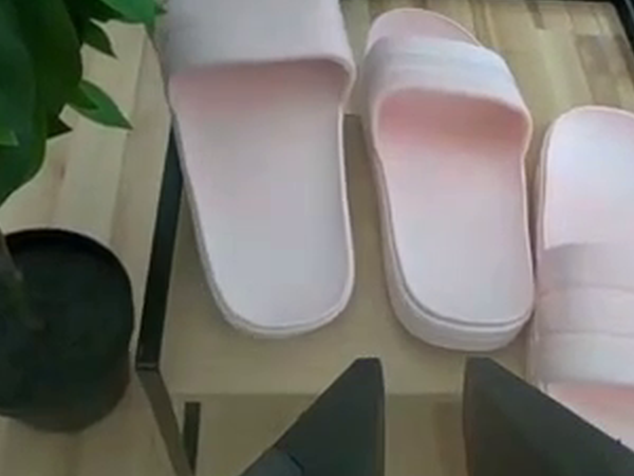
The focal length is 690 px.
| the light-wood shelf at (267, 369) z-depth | 0.34 m. |
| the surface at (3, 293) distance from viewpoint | 0.44 m. |
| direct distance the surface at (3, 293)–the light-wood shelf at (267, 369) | 0.20 m. |
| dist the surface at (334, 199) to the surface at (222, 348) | 0.10 m. |
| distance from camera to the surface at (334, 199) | 0.36 m. |
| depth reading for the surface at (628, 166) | 0.40 m. |
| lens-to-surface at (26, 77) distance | 0.19 m. |
